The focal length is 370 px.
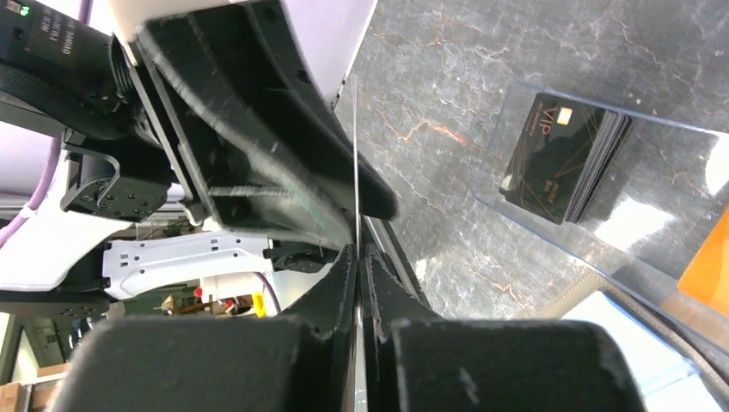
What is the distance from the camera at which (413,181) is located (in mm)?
473

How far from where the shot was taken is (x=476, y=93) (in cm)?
38.3

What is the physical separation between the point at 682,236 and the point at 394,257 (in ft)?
1.060

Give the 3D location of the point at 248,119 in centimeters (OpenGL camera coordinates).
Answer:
(-4.9, 3.7, -15.7)

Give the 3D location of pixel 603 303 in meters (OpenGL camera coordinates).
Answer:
(0.180, -0.072, -0.275)

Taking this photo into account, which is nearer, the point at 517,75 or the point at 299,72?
the point at 299,72

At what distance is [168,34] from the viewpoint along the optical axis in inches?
5.80

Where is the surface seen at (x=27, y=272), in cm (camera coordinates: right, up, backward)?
(-32.5, -6.3, -35.6)

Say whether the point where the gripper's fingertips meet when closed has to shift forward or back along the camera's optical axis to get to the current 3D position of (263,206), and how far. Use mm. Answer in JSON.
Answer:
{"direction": "forward", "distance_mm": 39}

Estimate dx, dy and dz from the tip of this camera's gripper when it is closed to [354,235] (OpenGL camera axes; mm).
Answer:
(-2, 5, -5)

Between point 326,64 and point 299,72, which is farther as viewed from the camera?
point 326,64

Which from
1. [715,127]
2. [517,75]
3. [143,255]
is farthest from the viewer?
[143,255]

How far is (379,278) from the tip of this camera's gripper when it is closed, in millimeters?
46

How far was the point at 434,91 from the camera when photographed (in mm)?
438

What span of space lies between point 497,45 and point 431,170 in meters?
0.150

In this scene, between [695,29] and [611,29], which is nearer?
[695,29]

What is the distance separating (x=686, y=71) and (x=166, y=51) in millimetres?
298

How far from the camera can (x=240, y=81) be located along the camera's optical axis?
0.535ft

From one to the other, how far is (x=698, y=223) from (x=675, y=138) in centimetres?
5.6

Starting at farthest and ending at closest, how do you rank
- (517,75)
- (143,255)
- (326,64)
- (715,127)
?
(326,64), (143,255), (517,75), (715,127)

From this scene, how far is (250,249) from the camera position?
0.478 metres

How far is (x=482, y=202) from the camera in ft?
1.231

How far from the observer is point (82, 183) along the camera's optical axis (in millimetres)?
266

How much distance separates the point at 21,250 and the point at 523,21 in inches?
19.62

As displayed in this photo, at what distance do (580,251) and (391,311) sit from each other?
0.875 feet

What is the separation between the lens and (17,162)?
60.6 centimetres

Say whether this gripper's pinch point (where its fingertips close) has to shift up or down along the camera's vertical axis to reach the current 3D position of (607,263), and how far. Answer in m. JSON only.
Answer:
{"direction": "down", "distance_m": 0.024}
